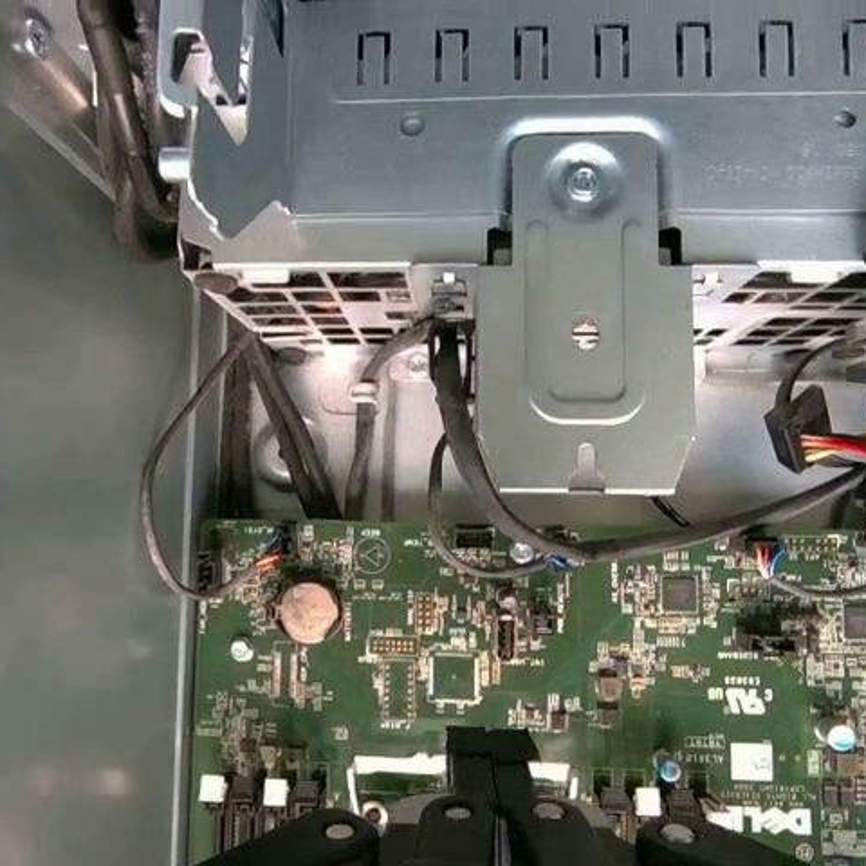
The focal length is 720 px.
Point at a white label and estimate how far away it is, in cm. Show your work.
Position in the image: (751, 819)
Edge pixels: (732, 820), (810, 822)
Size in the image = √((810 − 732)² + (822 − 820)²) = 78 px
Actual size ≈ 2.4 cm
Distance from the camera = focal length × actual size ÷ size in the image = 720 × 2.4 ÷ 78 = 22.2 cm
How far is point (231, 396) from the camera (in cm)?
26.5
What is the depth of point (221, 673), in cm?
24.2
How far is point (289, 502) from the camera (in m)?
0.263
